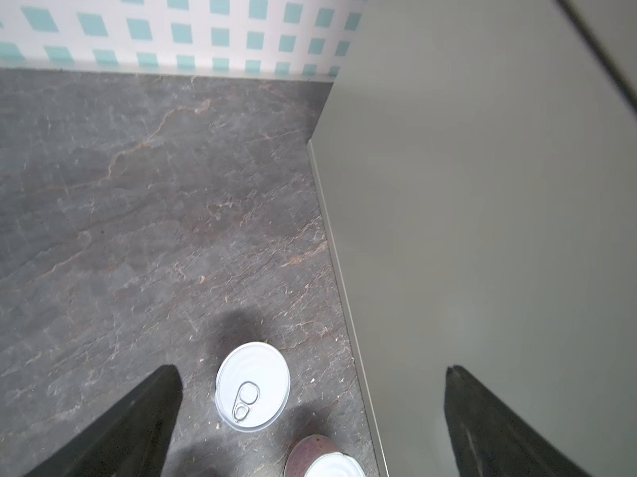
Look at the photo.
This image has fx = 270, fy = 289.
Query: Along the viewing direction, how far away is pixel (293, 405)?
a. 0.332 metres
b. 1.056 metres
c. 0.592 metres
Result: a
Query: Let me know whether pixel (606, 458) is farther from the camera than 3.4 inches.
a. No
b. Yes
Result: b
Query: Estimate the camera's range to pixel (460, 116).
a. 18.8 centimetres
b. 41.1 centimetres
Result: a
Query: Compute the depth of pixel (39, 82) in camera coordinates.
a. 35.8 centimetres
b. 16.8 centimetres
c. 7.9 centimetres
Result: a
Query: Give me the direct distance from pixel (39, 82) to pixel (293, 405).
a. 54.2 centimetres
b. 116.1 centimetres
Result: a
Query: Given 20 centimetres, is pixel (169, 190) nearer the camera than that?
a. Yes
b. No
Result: b
